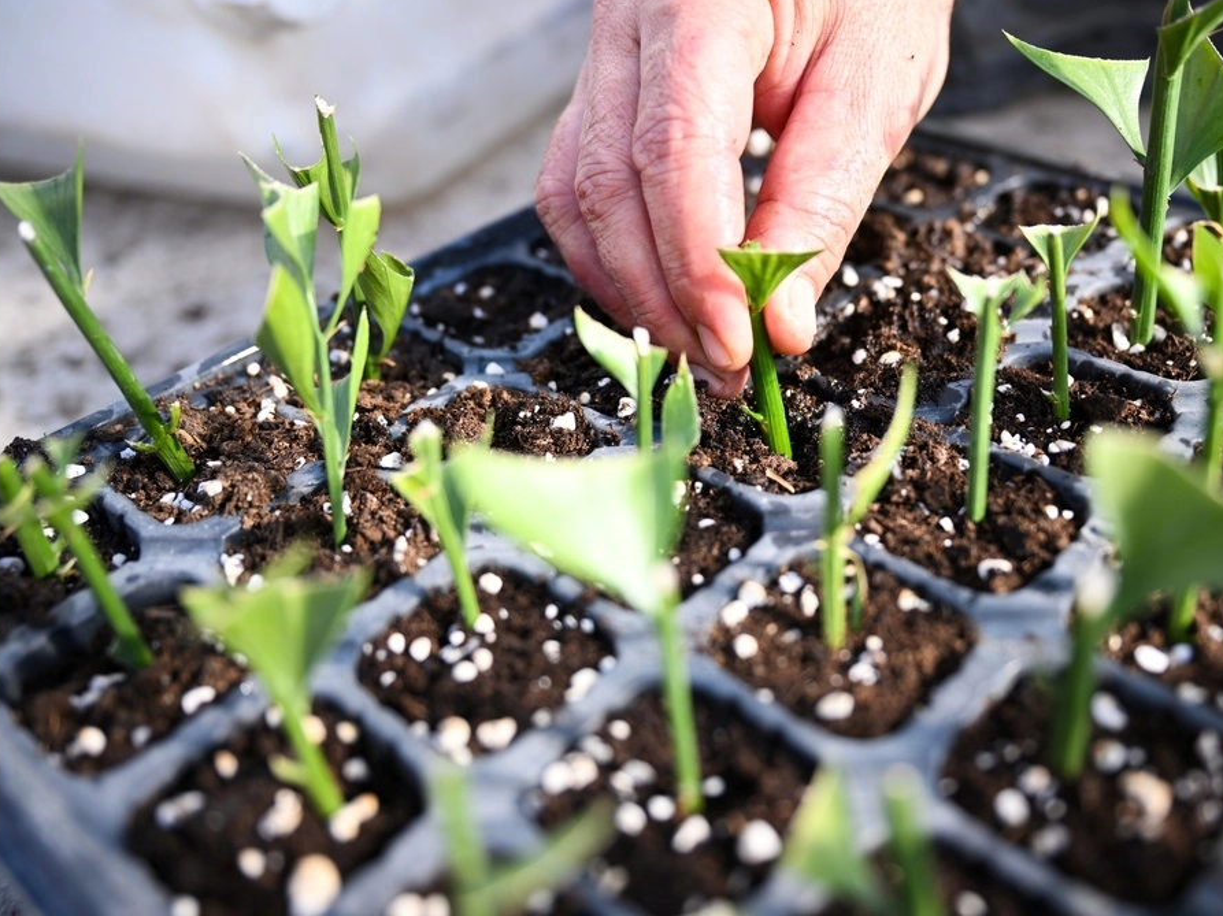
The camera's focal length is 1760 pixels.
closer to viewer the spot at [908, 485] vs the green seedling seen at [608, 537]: The green seedling seen at [608, 537].
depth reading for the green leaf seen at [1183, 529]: 0.290m.
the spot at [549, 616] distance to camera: 0.378m.
